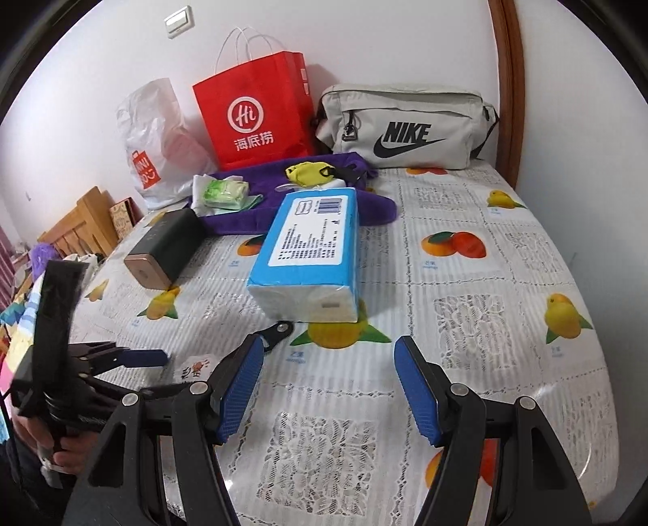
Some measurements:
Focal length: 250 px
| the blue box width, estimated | 3.5in. |
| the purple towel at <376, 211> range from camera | 12.6in. |
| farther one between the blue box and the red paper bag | The red paper bag. |
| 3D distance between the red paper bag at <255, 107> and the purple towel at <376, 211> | 13.7in. |
